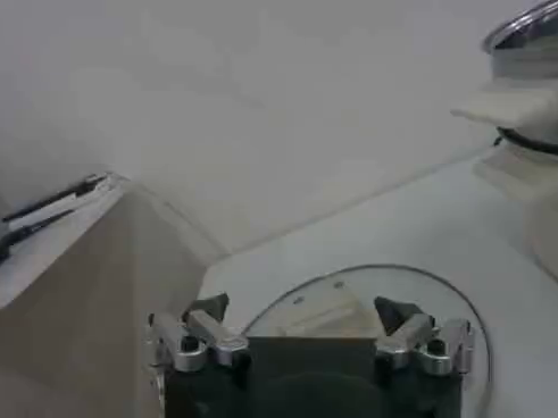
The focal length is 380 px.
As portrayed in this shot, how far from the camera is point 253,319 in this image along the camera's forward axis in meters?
0.503

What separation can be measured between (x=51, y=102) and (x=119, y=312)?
42.9 centimetres

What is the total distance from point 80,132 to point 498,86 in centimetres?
61.7

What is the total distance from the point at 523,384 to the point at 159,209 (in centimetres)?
59.0

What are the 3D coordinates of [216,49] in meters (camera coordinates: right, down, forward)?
(-0.096, -0.245, 0.575)

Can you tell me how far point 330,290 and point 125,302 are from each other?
498 millimetres

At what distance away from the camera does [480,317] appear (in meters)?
0.348

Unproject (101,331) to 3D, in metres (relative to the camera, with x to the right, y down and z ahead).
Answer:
(-0.381, 0.263, 0.808)

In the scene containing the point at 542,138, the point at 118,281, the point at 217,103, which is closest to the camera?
the point at 542,138

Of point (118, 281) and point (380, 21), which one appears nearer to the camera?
point (380, 21)

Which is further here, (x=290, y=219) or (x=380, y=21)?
(x=290, y=219)

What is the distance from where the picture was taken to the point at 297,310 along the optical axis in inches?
17.91

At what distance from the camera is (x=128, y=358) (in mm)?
838

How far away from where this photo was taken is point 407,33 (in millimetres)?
559

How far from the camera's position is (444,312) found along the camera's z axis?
14.57 inches

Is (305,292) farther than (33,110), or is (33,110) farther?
(33,110)

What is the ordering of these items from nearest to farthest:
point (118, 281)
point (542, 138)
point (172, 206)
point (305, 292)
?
point (542, 138) → point (305, 292) → point (172, 206) → point (118, 281)

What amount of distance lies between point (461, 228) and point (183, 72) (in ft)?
1.532

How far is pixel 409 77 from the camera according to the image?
58.5 cm

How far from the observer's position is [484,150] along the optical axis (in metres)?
0.626

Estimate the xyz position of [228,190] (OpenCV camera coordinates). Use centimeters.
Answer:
(-8.8, -3.3, 66.9)

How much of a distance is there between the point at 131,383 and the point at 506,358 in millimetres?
825

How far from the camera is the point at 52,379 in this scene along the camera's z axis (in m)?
0.873
